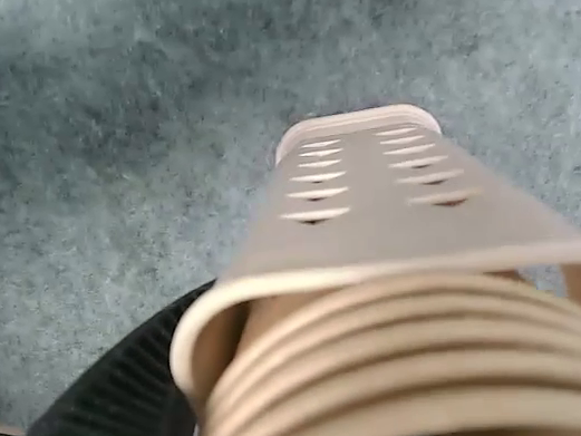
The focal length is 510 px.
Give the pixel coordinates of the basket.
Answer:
(358, 174)

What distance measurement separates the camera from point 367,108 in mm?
227

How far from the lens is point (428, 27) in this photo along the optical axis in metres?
0.220

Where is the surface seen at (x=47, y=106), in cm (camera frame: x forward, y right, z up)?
(21.3, -10.5, 4.8)

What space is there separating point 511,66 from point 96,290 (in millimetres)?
216

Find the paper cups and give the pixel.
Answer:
(391, 364)

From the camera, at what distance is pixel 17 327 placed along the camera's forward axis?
9.34 inches

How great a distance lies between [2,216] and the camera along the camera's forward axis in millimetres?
220

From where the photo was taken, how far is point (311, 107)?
0.745ft

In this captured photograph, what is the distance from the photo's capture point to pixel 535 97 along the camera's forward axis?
23.4 cm

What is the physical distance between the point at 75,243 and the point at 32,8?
0.102 metres

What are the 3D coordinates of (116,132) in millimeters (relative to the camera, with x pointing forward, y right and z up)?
(220, -77, 38)

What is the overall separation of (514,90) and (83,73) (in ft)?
0.620

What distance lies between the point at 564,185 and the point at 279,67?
0.483 feet

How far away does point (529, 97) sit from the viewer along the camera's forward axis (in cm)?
23.4

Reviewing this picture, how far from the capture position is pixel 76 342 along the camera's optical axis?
0.246m
